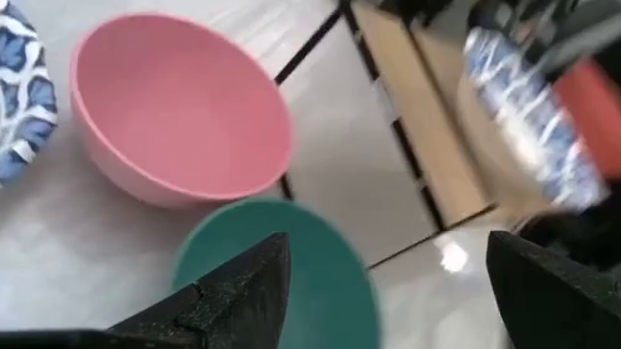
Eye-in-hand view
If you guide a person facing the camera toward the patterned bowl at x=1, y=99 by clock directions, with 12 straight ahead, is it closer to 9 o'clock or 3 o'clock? 3 o'clock
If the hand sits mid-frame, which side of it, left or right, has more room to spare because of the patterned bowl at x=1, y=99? Right
